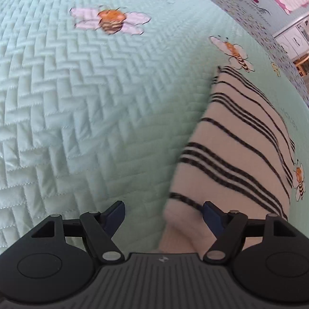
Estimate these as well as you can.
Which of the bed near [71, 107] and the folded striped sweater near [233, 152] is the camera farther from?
The folded striped sweater is farther.

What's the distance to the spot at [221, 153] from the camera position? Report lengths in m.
Roughly 0.185 m.

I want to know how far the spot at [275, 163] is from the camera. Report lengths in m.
I'd say 0.219 m.

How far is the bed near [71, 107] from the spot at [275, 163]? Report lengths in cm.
It comes to 27.7 cm.

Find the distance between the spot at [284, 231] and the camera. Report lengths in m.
That's 0.069 m.

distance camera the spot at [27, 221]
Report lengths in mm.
I'd estimate 117 mm.

